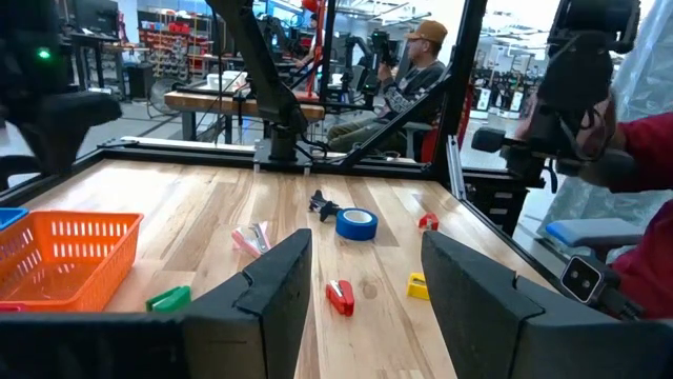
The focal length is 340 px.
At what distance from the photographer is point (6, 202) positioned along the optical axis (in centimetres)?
46.2

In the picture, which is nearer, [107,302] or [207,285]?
[107,302]

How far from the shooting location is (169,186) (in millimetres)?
603

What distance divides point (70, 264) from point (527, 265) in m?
0.580

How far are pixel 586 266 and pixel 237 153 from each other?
67.1 cm

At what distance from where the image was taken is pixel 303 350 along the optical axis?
0.997 ft

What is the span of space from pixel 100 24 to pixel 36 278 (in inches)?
187.54

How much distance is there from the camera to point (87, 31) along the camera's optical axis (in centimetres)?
385.2

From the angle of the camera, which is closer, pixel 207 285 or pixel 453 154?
pixel 207 285

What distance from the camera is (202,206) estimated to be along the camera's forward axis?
1.796 ft

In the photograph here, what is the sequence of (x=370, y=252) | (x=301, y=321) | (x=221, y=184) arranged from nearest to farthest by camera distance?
1. (x=301, y=321)
2. (x=370, y=252)
3. (x=221, y=184)

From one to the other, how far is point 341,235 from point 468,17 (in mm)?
516

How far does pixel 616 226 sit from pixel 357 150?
0.527m

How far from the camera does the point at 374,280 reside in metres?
0.416

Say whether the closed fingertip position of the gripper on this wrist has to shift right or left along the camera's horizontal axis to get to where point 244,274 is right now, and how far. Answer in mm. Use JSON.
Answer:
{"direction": "left", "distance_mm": 31}

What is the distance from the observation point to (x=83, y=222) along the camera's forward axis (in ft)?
1.222

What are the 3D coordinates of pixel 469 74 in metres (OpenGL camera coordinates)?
(0.279, 0.253, -0.725)

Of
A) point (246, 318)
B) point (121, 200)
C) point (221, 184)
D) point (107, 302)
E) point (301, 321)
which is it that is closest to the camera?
point (246, 318)

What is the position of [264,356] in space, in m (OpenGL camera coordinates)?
(-0.014, -0.030, -0.062)

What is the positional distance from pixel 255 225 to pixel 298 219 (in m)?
0.097

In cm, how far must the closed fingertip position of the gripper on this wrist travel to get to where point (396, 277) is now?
33.4

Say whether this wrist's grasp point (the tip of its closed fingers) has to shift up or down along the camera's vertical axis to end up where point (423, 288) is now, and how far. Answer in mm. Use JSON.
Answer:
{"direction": "down", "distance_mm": 92}

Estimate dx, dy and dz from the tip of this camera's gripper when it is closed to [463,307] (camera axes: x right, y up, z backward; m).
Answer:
(0.019, -0.008, 0.031)

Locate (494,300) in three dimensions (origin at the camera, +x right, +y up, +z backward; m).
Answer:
(0.030, -0.021, -0.065)

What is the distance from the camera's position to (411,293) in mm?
395

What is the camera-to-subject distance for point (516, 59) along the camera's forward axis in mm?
3643

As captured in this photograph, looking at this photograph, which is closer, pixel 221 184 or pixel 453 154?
pixel 221 184
